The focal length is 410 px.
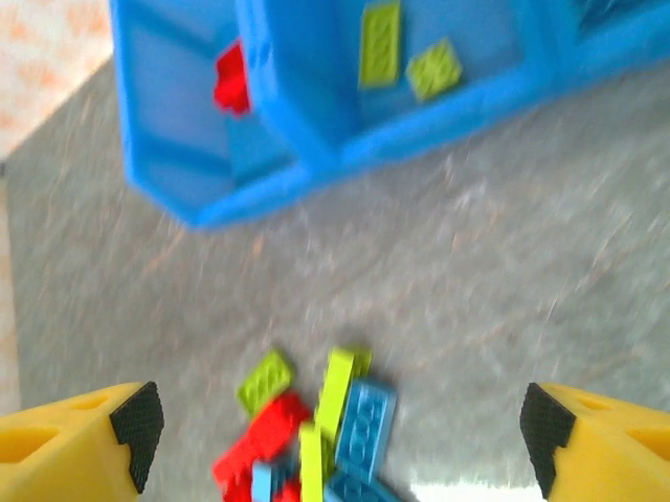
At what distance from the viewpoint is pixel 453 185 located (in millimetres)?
302

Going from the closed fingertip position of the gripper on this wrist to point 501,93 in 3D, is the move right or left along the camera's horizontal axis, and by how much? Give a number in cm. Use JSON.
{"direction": "right", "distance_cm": 9.4}

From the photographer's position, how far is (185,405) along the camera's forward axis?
0.44 metres

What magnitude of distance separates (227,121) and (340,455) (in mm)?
333

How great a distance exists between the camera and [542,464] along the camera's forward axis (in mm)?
86

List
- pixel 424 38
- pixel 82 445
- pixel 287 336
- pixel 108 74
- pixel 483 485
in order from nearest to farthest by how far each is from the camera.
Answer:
1. pixel 82 445
2. pixel 483 485
3. pixel 424 38
4. pixel 287 336
5. pixel 108 74

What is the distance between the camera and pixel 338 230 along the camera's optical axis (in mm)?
351

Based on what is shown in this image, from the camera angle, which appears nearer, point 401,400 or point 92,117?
point 401,400

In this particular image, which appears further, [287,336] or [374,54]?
[287,336]

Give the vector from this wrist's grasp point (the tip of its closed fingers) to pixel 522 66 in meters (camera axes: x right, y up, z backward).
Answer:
(0.102, 0.137, -0.134)

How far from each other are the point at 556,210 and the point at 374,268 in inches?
5.42

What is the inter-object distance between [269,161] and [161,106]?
10.6 cm

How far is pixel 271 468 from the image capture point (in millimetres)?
341

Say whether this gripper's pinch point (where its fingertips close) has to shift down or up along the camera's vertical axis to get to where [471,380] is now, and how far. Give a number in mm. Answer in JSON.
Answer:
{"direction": "down", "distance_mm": 58}

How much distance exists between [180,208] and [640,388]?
35.3 cm

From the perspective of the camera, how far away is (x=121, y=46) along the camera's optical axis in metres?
0.34

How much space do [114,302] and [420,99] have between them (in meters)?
0.45

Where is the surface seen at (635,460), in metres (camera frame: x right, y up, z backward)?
(0.044, -0.032, -0.060)

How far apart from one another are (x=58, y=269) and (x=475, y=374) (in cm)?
60.8

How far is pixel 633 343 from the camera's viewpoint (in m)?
0.24

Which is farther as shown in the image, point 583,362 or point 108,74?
point 108,74

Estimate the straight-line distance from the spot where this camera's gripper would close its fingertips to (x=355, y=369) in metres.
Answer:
0.23

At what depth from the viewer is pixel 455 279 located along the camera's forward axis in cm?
29.7

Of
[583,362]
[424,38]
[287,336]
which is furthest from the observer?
[287,336]

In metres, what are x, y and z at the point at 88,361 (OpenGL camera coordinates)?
(-0.338, -0.153, -0.546)

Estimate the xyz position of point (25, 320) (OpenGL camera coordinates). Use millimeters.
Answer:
(-503, -117, -650)

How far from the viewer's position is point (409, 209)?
319 mm
